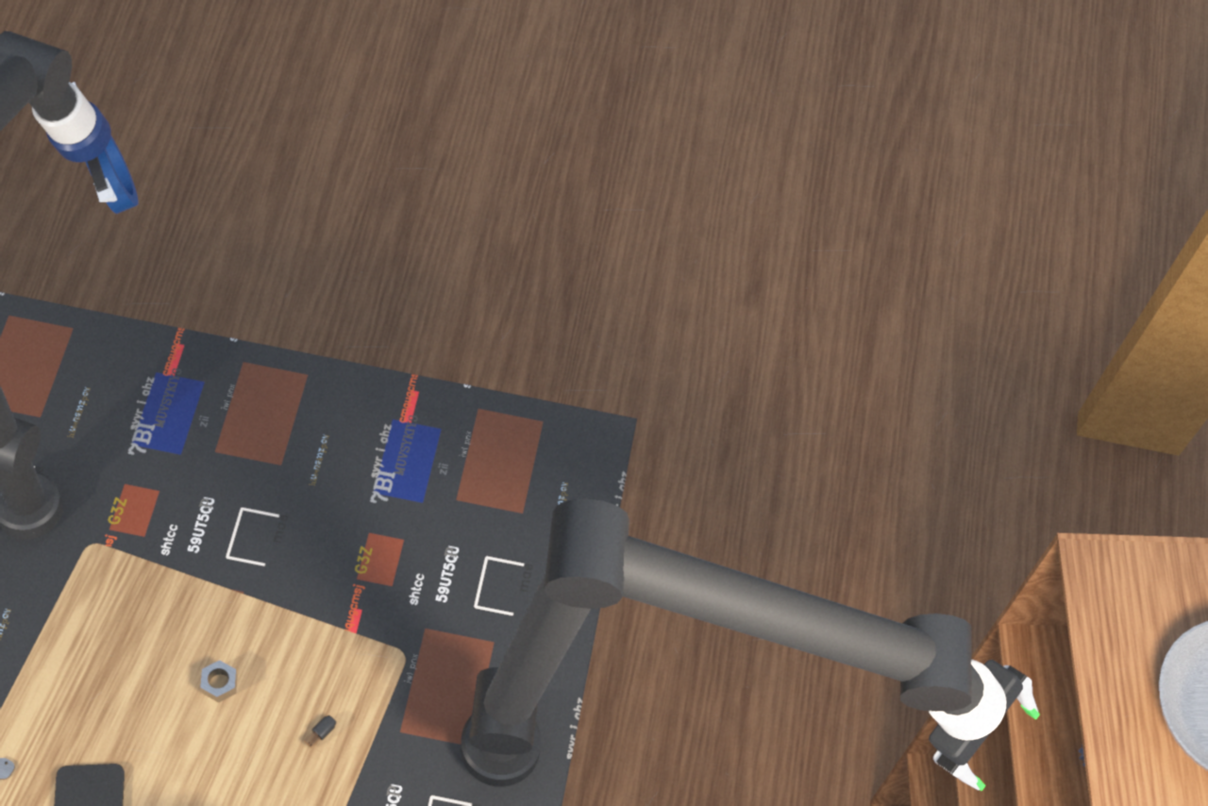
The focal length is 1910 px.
- How long would a straight line from the nut at pixel 214,671 to point 411,395 be (m)? A rough figure will do.
- 0.4 meters
- Range to the plug at pixel 321,730 (m)? A rough figure will do.
- 2.2 meters
- Pick the nearer of point 887,612 and the nut at pixel 214,671.
- the nut at pixel 214,671
- How far does the camera sit from point 482,782 (m)? A rough figure will do.
- 2.2 meters
- Depth estimate for point 965,484, please. Give it in m. A rough figure will do.
- 3.3 meters
- What's nearer the camera in this picture, point 8,499 or point 1149,491?
- point 8,499
- Find the real distance, not the image one, between point 887,612 and the plug at pixel 321,730. Give it in m. A rough figure will do.
- 1.3 meters
